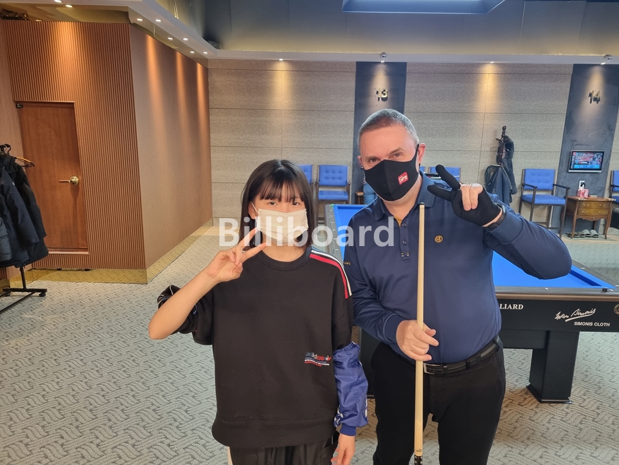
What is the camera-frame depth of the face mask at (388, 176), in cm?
122.5
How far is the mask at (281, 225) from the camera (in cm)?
122.5
